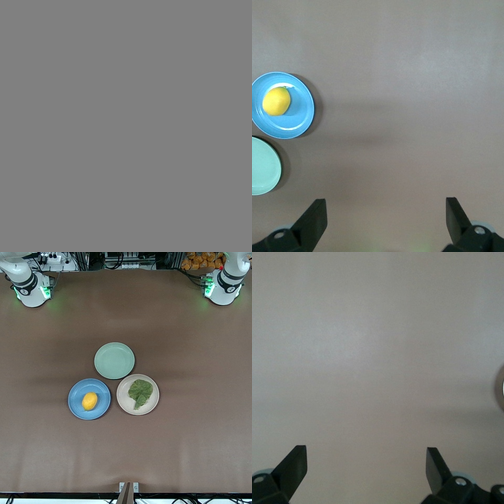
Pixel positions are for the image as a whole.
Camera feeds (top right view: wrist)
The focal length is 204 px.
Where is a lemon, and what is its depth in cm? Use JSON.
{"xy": [276, 101], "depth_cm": 55.6}
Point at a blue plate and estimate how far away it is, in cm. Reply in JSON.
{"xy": [297, 119], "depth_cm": 62.2}
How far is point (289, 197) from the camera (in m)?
0.68
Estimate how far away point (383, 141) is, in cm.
63.6
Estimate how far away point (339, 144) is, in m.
0.64
